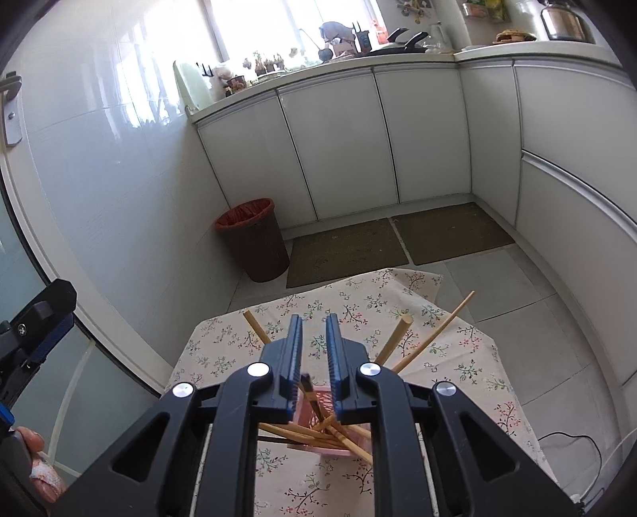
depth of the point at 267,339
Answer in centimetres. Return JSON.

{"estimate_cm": 24.6}

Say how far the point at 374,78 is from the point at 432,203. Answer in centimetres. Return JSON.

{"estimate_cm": 65.8}

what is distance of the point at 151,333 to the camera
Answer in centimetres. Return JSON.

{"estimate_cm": 54.6}

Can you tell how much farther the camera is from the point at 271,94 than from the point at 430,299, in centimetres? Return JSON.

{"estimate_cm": 30.4}

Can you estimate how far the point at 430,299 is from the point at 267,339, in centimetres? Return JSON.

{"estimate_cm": 41.0}

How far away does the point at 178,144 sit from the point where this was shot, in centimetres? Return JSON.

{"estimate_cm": 77.7}

